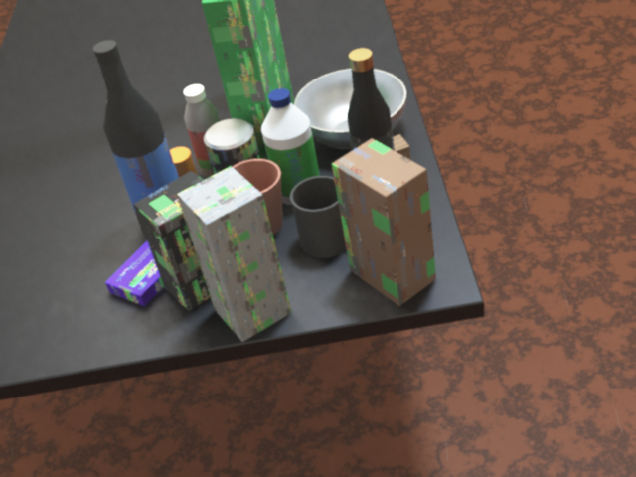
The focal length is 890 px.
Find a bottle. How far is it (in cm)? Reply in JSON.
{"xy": [133, 130], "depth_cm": 118.2}
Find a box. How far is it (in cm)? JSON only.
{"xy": [236, 251], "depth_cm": 104.6}
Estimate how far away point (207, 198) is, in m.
1.034
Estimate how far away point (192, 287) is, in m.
1.171
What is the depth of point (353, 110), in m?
1.205
